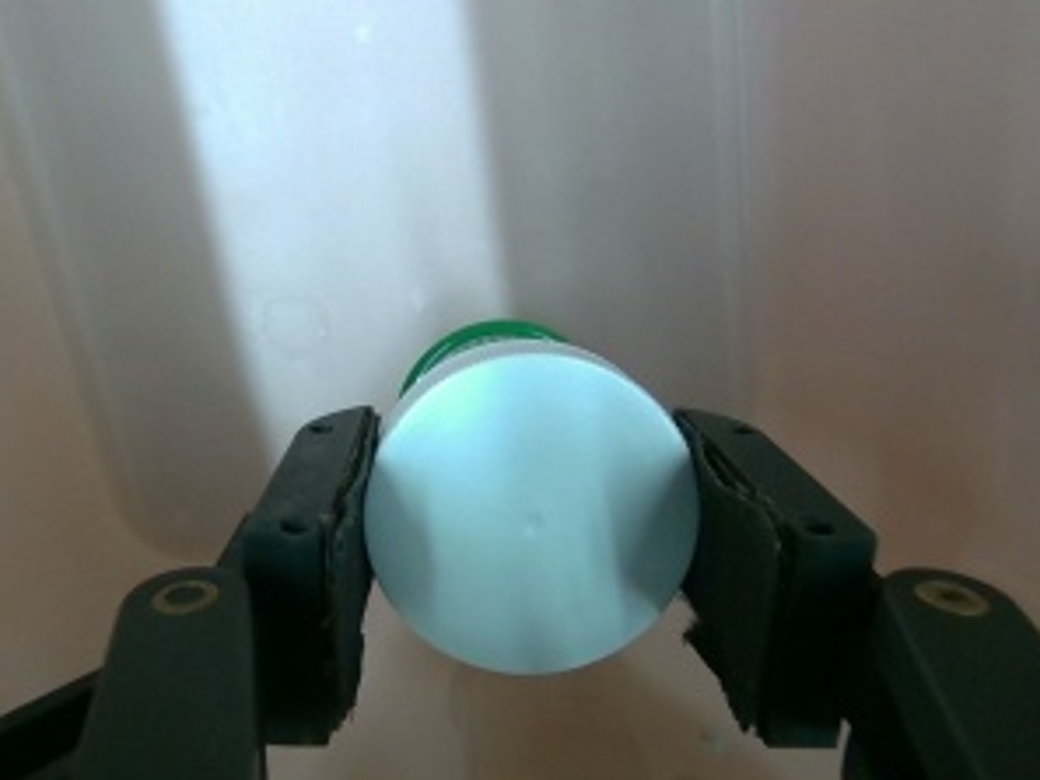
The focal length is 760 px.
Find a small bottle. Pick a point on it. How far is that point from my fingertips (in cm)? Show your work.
Where the fingertips would meet: pixel (517, 463), depth ~ 11.2 cm
Small bottle: pixel (534, 512), depth ~ 8.8 cm
Ahead = object depth - fingertip depth = 8.8 - 11.2 = -2.4 cm
Right of the fingertips ~ 0.0 cm
Down from the fingertips ~ 0.4 cm
Total distance = sqrt(ahead**2 + right**2 + down**2) = sqrt((-2.4)**2 + 0.0**2 + 0.4**2) = 2.4 cm
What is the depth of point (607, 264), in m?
0.156
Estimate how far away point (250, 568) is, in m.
0.072
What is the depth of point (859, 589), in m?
0.071
